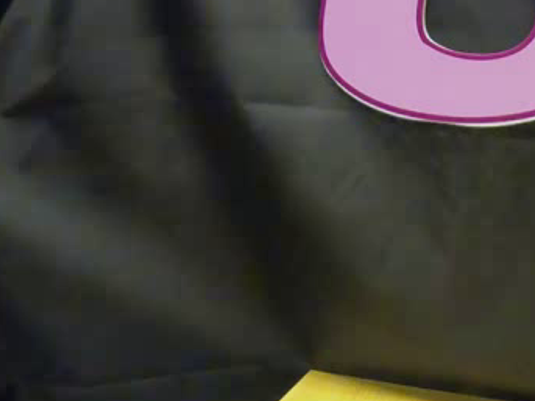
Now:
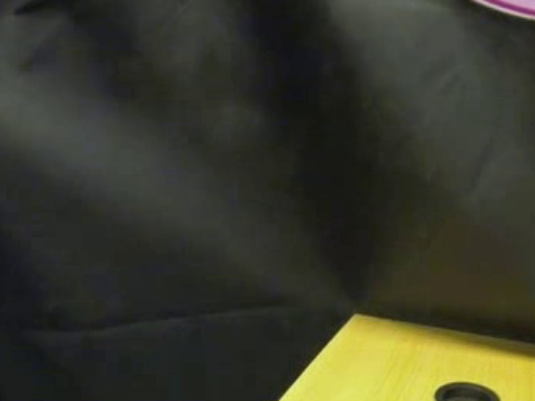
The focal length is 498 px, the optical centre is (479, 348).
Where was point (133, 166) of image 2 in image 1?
[118, 257]
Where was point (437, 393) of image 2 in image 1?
out of view
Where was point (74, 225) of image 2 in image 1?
[75, 304]
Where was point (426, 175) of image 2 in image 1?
[346, 259]
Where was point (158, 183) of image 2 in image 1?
[139, 271]
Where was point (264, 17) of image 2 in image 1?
[206, 129]
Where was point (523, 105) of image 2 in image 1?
[416, 196]
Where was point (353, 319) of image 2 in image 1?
[307, 375]
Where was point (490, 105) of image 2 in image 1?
[390, 198]
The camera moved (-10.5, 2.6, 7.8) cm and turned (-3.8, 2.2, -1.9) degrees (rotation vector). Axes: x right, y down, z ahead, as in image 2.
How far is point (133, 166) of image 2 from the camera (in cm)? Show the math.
Match in image 1: (118, 257)
Lens distortion: too large to triangulate
Depth by eye: about 33.3 cm
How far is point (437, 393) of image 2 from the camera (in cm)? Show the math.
Match in image 1: out of view, so can't triangulate
Depth by eye: about 40.6 cm
